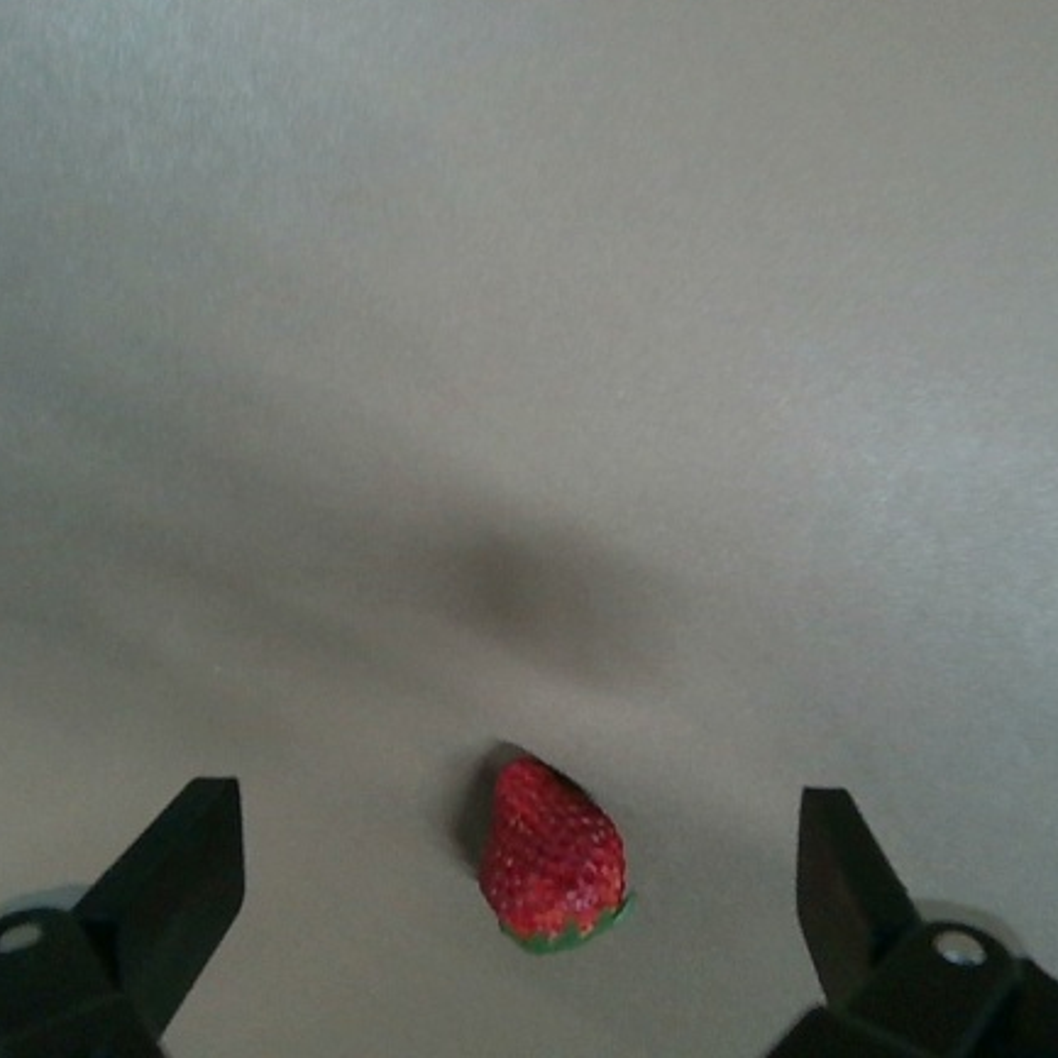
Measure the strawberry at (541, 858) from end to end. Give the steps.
Real size ≈ 3.4 cm
Endpoints: (493, 810), (609, 926)
Size in pixels = √((609 − 493)² + (926 − 810)²) = 164 px
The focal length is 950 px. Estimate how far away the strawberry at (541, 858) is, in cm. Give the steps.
Distance = focal length × real size / size in pixels = 950 × 3.4 / 164 = 19.7 cm
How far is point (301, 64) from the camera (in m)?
0.184
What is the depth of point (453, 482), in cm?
19.9
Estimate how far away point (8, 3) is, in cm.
18.0
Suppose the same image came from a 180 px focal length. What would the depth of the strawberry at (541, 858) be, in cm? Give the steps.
Distance = focal length × real size / size in pixels = 180 × 3.4 / 164 = 3.7 cm
